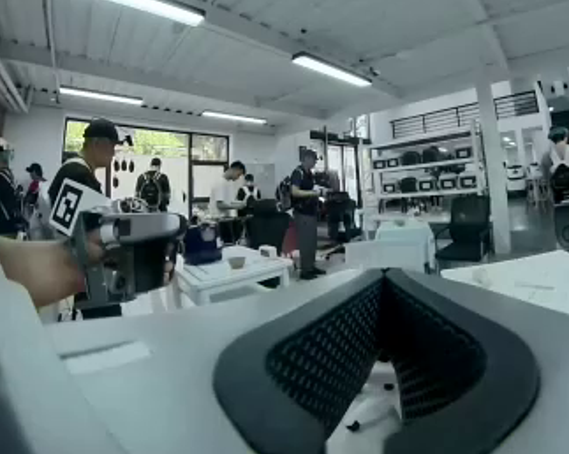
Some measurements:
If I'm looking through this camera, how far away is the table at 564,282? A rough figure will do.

approx. 70 cm

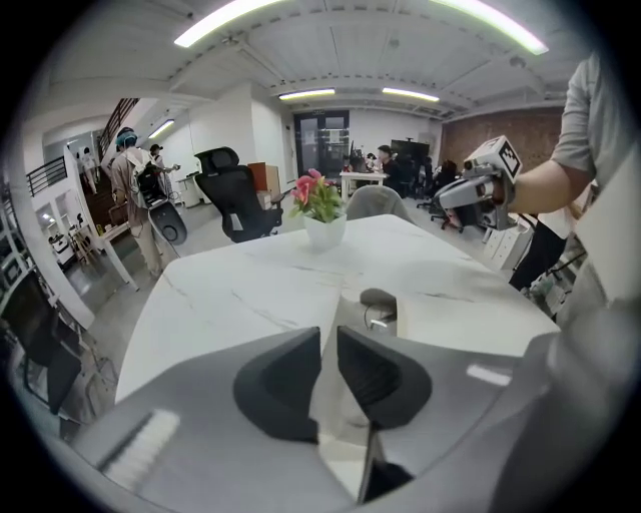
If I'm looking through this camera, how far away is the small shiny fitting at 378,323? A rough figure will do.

approx. 18 cm

